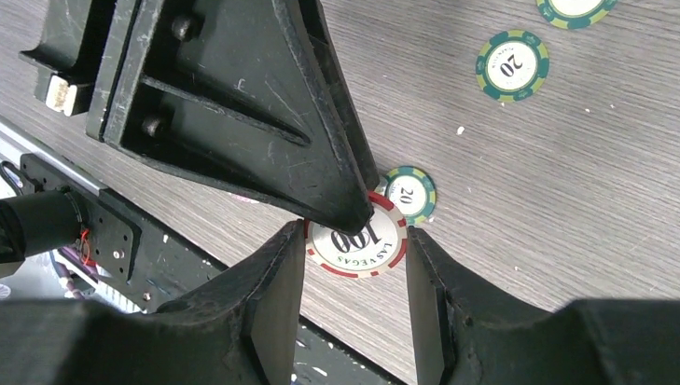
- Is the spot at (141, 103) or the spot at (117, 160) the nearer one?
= spot at (141, 103)
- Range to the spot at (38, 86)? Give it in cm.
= 10.9
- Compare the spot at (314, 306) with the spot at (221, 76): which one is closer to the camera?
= spot at (221, 76)
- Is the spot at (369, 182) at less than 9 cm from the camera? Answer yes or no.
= no
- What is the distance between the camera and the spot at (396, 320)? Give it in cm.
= 29.7
